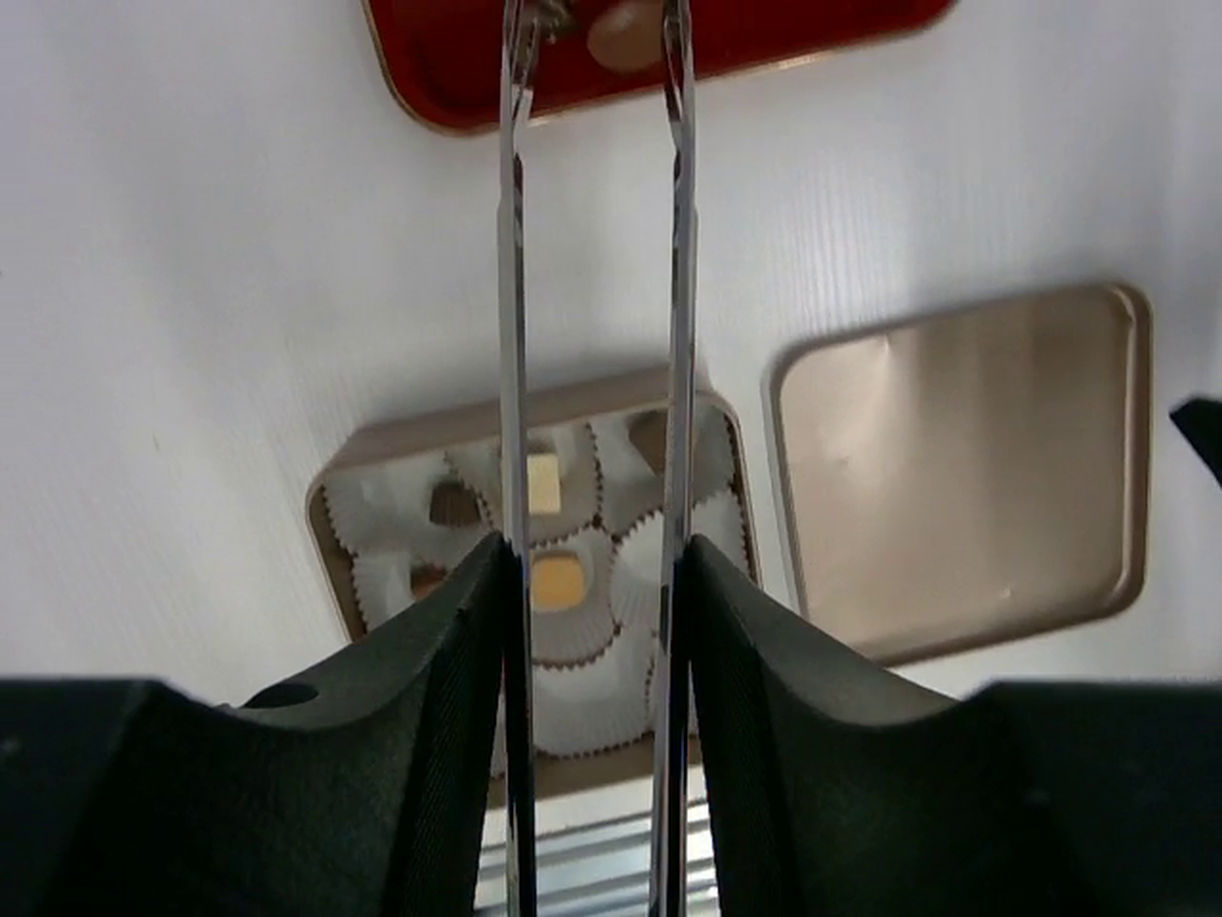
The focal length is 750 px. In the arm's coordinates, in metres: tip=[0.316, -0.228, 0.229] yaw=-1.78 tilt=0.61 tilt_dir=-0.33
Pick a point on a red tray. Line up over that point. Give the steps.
Red tray: at (440, 46)
Where the gripper would land: (562, 380)
Offset right in the image ≈ -0.048 m
Offset up in the image ≈ 0.141 m
Image right, in the arm's axes = (cos(yaw), sin(yaw)) = (cos(-1.78), sin(-1.78)) = (-0.208, -0.978)
Image up, in the arm's axes = (-sin(yaw), cos(yaw)) = (0.978, -0.208)
Move = offset right × image right + offset up × image up = -0.048 × (-0.208, -0.978) + 0.141 × (0.978, -0.208) = (0.148, 0.018) m
Target = tip + move = (0.316, -0.228) + (0.148, 0.018) = (0.464, -0.210) m
Distance to move = √(0.148² + 0.018²) = 0.149 m
Lined up before moving (within 0.02 m)? 0.149 ≥ 0.02, so no
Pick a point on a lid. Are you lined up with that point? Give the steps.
Lid: at (965, 449)
Where the gripper would land: (562, 380)
Offset right in the image ≈ 0.205 m
Offset up in the image ≈ -0.038 m
Image right, in the arm's axes = (cos(yaw), sin(yaw)) = (cos(-1.78), sin(-1.78)) = (-0.208, -0.978)
Image up, in the arm's axes = (-sin(yaw), cos(yaw)) = (0.978, -0.208)
Move = offset right × image right + offset up × image up = 0.205 × (-0.208, -0.978) + (-0.038) × (0.978, -0.208) = (-0.080, -0.193) m
Target = tip + move = (0.316, -0.228) + (-0.080, -0.193) = (0.236, -0.421) m
Distance to move = √((-0.080)² + (-0.193)²) = 0.209 m
Lined up (within 0.02 m)? 0.209 ≥ 0.02, so no
